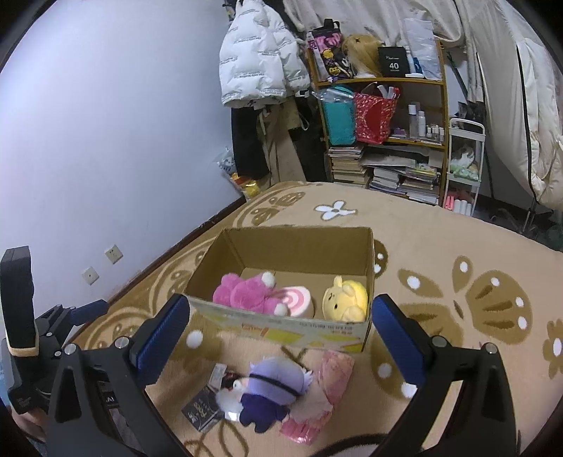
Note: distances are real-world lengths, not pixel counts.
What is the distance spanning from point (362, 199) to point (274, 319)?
43.4 centimetres

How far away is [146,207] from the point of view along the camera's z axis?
1.06 m

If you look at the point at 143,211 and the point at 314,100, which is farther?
the point at 314,100

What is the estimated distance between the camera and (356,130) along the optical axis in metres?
0.96

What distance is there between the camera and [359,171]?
3.697 feet

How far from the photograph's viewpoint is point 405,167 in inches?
39.14

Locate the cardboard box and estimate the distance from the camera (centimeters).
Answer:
(282, 325), 23.2 centimeters

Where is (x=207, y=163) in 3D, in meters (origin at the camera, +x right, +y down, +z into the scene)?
(-0.458, -0.438, 1.258)

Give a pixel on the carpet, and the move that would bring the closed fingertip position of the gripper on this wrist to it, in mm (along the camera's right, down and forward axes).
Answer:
(451, 328), offset (256, 107, 97)

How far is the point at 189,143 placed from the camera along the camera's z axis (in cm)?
113.0

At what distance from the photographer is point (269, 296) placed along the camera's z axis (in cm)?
26.5

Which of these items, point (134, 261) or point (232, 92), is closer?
point (232, 92)

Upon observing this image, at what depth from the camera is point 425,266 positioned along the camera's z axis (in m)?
0.33

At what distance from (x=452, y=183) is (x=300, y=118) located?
3.087 ft

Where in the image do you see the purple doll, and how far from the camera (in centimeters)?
(271, 390), 20.1 centimeters

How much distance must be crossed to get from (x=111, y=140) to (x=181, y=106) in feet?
1.49

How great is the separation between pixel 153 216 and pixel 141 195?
0.15 metres

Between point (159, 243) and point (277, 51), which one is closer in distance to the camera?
point (277, 51)

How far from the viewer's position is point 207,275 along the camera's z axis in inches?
12.73

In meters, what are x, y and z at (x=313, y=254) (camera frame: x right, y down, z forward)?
(0.052, 0.035, 0.346)
